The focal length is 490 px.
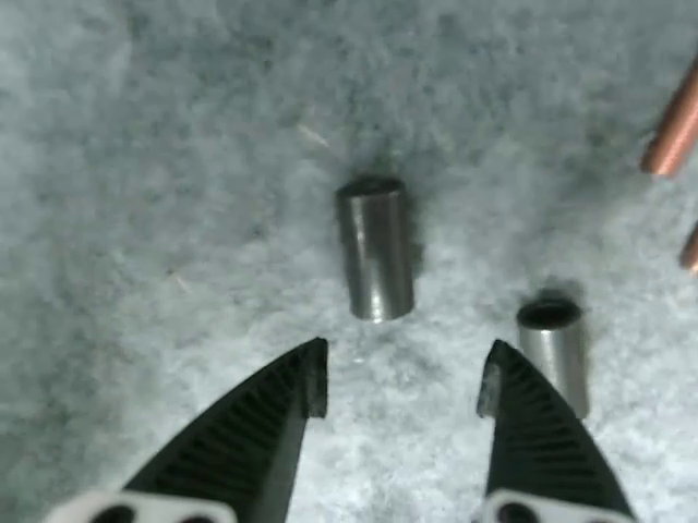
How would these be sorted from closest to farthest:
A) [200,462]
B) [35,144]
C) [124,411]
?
[200,462]
[35,144]
[124,411]

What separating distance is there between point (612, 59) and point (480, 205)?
48 millimetres

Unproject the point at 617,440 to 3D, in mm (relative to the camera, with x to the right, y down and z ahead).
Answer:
(87, 61, 168)

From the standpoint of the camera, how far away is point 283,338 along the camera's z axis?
5.61 inches

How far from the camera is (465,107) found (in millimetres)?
125

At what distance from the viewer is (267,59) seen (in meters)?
0.117

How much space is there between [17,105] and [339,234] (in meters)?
0.083

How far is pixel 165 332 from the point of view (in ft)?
0.455

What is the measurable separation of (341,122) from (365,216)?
0.025m

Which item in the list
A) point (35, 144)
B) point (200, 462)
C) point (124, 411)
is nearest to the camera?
point (200, 462)

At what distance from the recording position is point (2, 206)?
0.123 metres

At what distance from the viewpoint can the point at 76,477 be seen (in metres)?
0.155

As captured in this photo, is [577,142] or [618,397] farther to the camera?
[618,397]

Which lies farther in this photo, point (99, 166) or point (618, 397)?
point (618, 397)

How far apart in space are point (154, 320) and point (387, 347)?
0.067 metres

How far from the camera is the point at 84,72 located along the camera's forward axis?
0.376 ft

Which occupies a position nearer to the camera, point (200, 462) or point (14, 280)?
point (200, 462)

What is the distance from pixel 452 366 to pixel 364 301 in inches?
1.65

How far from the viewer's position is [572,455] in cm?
8.7

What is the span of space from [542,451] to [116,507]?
0.230 feet

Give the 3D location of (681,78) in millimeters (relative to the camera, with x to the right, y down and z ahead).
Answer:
(82, -47, 127)

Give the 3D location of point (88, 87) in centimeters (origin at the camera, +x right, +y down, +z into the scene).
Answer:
(-6.4, -4.1, 11.6)

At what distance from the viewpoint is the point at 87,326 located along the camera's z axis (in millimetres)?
137
